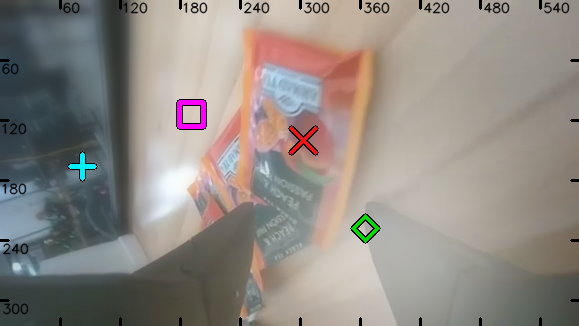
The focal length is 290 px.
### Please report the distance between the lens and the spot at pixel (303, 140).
About 11.3 centimeters.

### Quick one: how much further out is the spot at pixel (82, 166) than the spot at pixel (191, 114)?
About 434.6 centimeters further away.

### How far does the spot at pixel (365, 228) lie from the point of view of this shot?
I'd estimate 11.0 centimeters.

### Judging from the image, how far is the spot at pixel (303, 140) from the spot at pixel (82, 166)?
Close to 546.9 centimeters.

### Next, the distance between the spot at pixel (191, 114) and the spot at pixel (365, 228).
Estimated: 14.1 centimeters.

